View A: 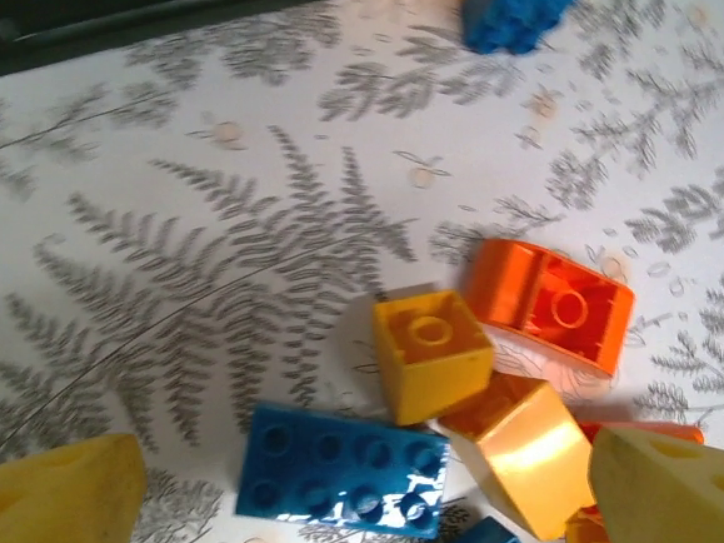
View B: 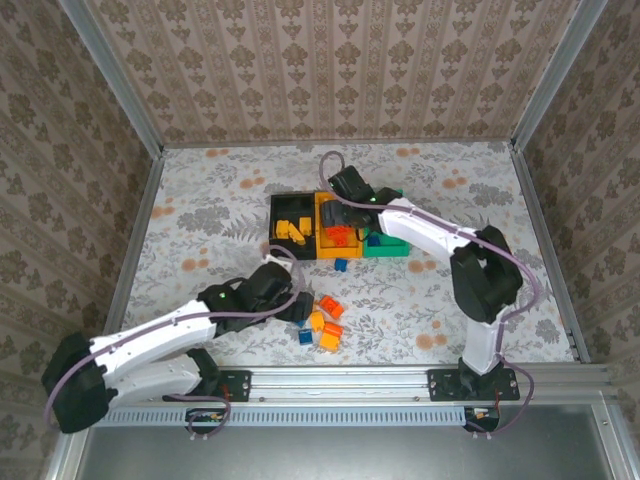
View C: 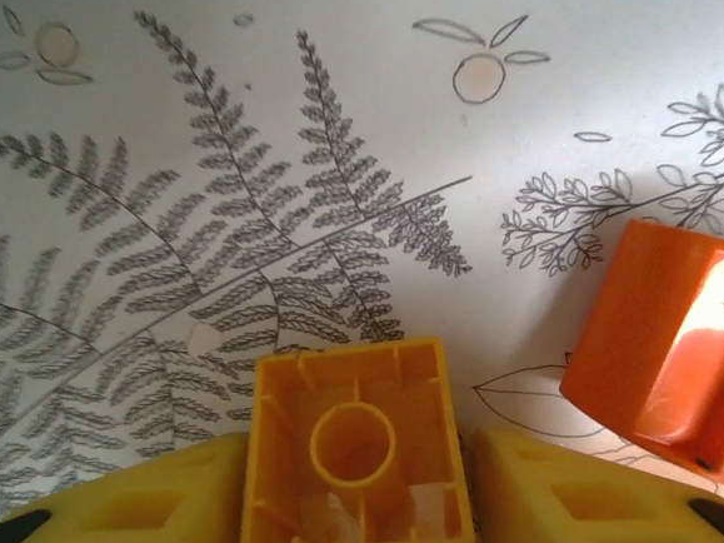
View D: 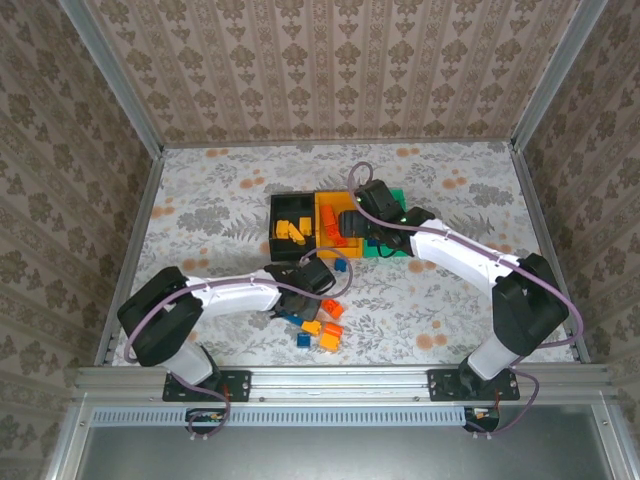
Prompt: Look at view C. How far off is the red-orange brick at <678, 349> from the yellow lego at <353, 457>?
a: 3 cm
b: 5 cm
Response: b

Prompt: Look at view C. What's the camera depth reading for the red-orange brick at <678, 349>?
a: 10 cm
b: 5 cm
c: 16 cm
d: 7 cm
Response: d

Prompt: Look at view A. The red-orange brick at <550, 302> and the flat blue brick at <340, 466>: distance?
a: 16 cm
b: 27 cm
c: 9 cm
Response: c

